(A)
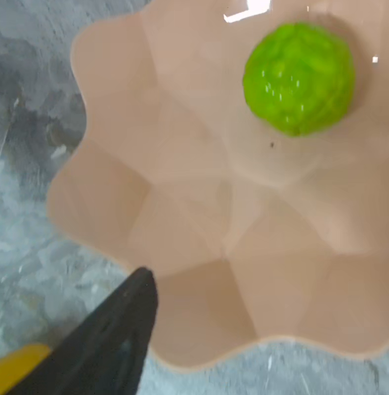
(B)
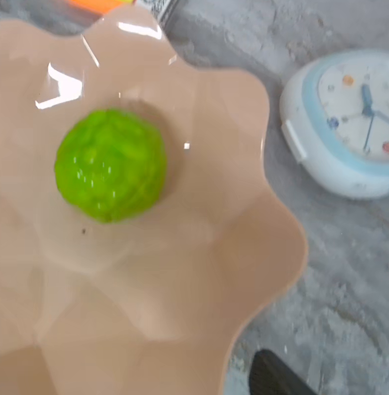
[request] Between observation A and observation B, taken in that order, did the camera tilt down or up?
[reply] up
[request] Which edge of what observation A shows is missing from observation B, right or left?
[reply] left
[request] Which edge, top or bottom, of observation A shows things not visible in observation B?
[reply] bottom
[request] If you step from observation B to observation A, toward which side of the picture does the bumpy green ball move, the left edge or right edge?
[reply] right edge
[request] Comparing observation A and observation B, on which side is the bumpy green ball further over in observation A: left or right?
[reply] right
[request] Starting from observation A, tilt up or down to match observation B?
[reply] up
